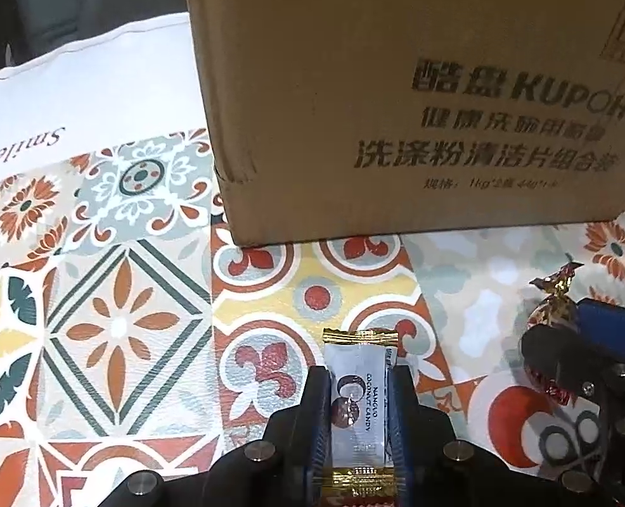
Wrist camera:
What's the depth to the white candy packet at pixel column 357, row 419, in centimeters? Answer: 11.6
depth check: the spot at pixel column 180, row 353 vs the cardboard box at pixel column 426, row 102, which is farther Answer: spot at pixel column 180, row 353
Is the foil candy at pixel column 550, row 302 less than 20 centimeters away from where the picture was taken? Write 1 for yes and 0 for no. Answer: 1
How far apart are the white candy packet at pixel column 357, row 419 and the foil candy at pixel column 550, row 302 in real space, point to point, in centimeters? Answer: 9.3
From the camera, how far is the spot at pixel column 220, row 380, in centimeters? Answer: 14.4
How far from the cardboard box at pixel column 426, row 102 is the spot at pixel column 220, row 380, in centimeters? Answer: 12.7
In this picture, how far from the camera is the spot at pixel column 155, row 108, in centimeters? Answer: 26.6
